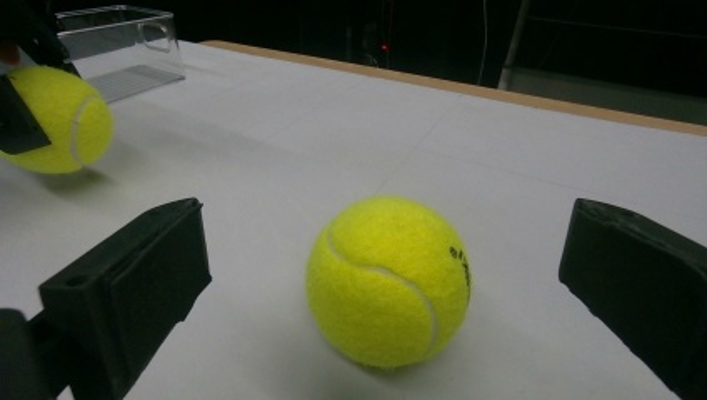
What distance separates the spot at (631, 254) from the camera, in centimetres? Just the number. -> 7.2
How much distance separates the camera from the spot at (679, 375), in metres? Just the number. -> 0.066
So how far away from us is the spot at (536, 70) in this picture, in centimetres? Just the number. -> 143.5
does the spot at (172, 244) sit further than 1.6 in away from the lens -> yes
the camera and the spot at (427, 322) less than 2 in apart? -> no
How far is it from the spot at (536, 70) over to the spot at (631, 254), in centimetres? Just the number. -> 160.8
